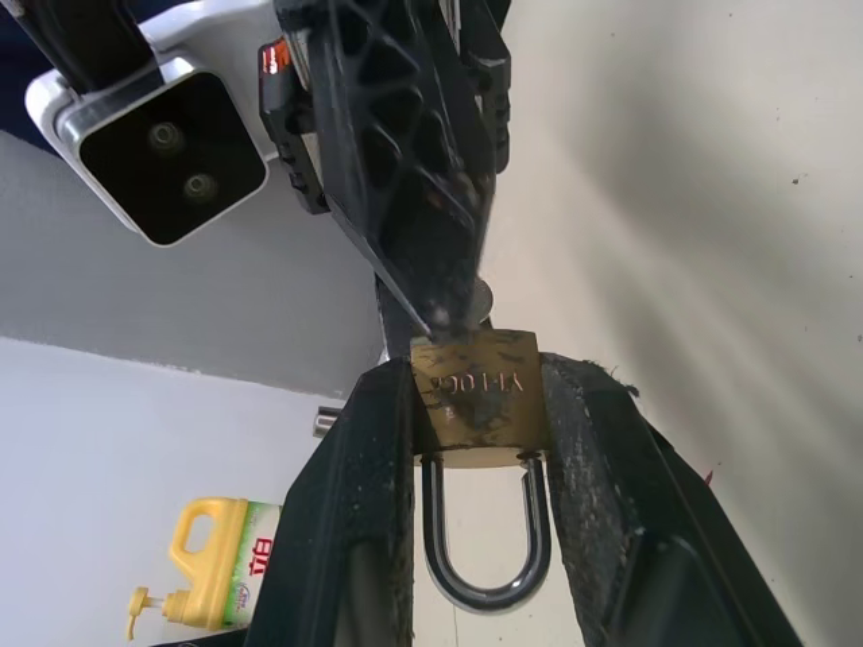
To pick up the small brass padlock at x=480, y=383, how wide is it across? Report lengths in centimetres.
2.1 centimetres, roughly.
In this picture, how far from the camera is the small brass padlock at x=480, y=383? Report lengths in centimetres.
Around 9.1 centimetres.
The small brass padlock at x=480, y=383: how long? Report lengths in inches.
Probably 1.8 inches.
